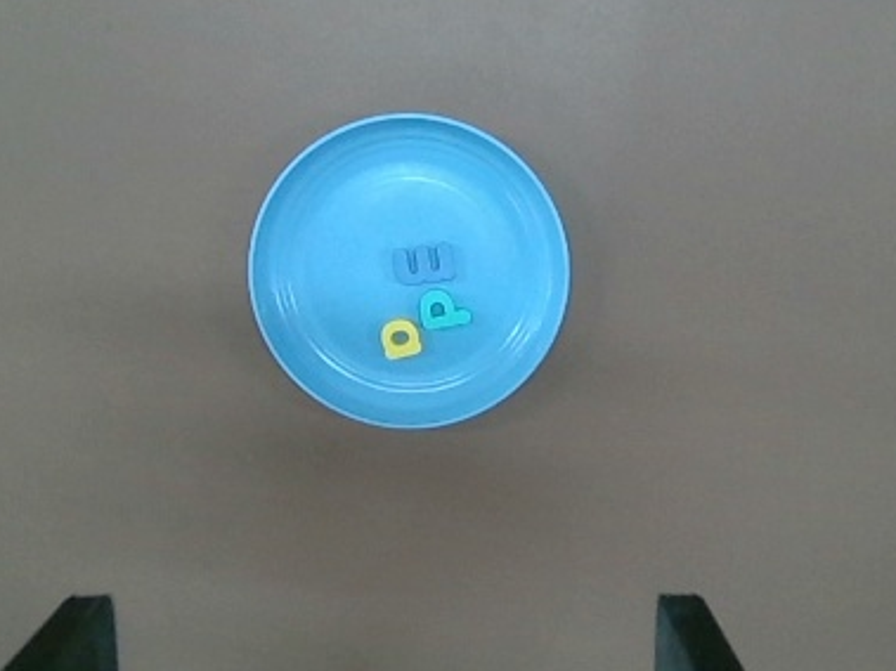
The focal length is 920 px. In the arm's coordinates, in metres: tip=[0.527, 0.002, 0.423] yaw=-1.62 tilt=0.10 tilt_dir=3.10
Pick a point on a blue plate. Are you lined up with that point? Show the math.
Blue plate: at (410, 258)
Spot straight below the gripper: (430, 238)
Gap right in the image: about -0.013 m
Gap up in the image: about -0.013 m
Image right, in the arm's axes = (cos(yaw), sin(yaw)) = (cos(-1.62), sin(-1.62)) = (-0.049, -0.999)
Image up, in the arm's axes = (-sin(yaw), cos(yaw)) = (0.999, -0.049)
Move = gap right * image right + gap up * image up = -0.013 * (-0.049, -0.999) + (-0.013) * (0.999, -0.049) = (-0.012, 0.014) m
Goal = tip + move = (0.527, 0.002) + (-0.012, 0.014) = (0.515, 0.016) m
Distance to move = sqrt((-0.012)^2 + 0.014^2) = 0.018 m
Lined up (within 0.02 m)? 0.018 < 0.02, so yes
